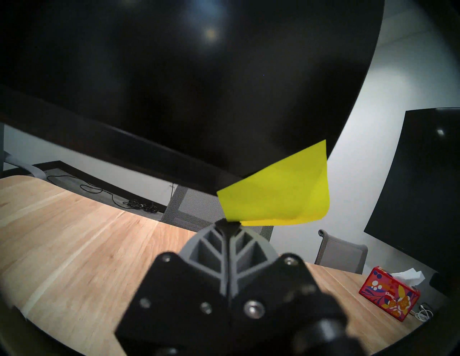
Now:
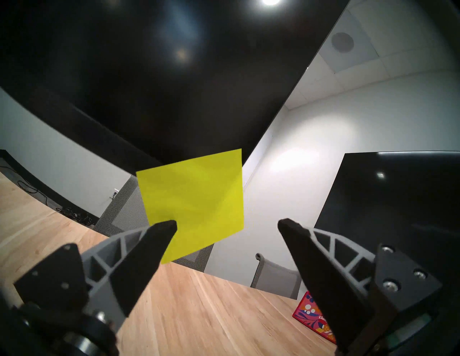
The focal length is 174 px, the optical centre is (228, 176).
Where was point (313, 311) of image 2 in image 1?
[380, 287]
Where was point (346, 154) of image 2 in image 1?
[407, 112]
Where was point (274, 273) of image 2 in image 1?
[338, 248]
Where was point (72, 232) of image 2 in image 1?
[143, 229]
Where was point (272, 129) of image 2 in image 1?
hidden
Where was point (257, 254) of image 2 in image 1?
[320, 230]
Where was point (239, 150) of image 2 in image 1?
[323, 142]
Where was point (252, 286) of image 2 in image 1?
[316, 262]
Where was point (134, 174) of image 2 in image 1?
[215, 193]
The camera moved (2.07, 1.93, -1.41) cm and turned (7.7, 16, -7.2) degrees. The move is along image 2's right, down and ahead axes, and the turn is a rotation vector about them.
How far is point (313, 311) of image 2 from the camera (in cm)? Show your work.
In image 1: (380, 287)
Lens distortion: too large to triangulate
Depth by eye ≈ 59.3 cm
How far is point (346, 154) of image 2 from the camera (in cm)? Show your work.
In image 1: (407, 112)
Lens distortion: too large to triangulate
Depth by eye ≈ 139.8 cm
